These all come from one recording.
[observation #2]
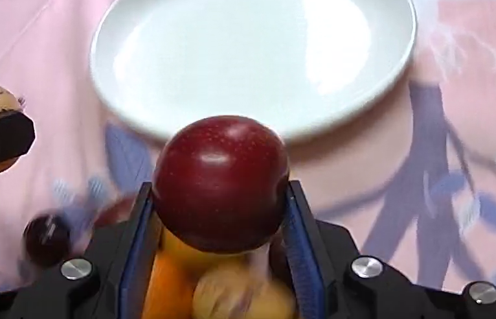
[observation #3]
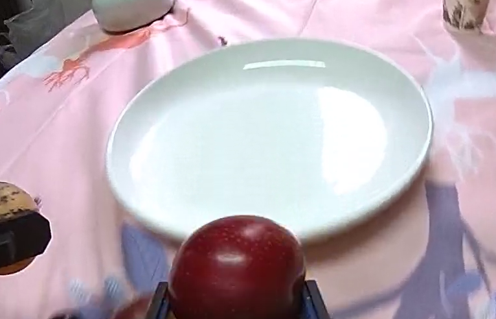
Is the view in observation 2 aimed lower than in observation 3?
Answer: yes
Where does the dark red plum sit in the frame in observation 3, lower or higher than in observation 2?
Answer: lower
